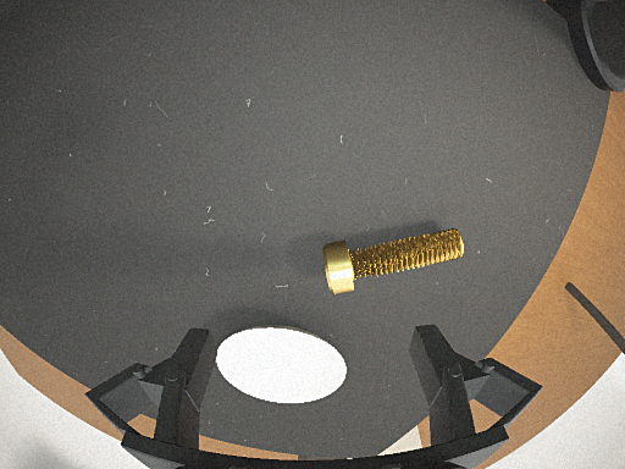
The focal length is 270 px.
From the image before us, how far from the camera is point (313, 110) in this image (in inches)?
5.38

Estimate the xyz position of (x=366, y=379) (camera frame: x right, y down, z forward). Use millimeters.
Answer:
(54, 143, 236)

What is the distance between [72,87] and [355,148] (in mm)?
212

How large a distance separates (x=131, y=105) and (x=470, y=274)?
0.268 meters

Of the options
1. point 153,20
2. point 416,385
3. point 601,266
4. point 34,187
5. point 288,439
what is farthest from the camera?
point 601,266

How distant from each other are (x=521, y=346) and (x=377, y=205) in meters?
1.809

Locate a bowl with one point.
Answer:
(281, 364)

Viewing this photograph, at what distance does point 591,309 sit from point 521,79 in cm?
154.1

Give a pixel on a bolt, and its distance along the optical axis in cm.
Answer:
(388, 257), 15.1 cm

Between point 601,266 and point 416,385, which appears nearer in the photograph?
point 416,385

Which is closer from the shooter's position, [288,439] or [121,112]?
[121,112]

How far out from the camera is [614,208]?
0.814 meters

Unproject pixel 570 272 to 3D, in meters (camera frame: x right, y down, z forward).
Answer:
(1.427, 0.213, 0.992)

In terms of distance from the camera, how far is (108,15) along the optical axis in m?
0.101

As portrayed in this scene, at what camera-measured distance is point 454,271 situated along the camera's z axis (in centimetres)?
18.0

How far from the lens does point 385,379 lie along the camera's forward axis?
23.7cm

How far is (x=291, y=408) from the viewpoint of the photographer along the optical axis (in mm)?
266

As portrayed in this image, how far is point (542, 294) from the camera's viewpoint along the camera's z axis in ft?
3.445

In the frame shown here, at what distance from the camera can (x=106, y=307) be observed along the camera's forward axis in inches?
8.21
